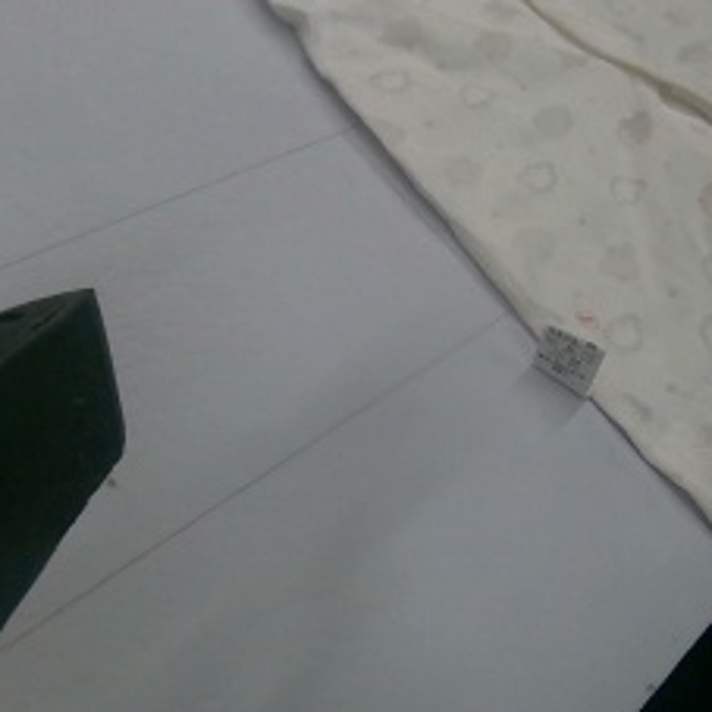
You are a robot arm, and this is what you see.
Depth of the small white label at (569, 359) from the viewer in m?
0.206m, roughly.
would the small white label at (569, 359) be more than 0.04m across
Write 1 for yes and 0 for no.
0
